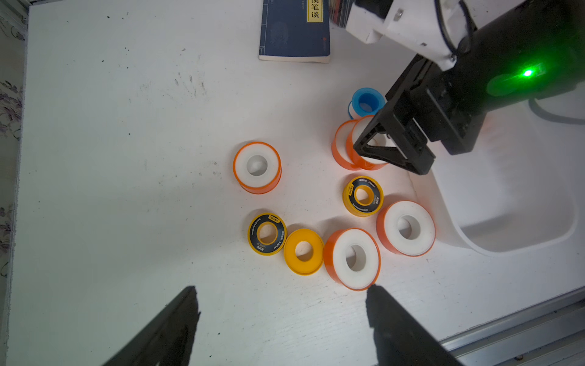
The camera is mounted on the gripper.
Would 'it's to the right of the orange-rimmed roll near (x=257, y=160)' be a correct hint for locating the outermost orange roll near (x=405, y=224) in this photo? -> Yes.
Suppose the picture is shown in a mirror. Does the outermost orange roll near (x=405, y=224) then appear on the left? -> Yes.
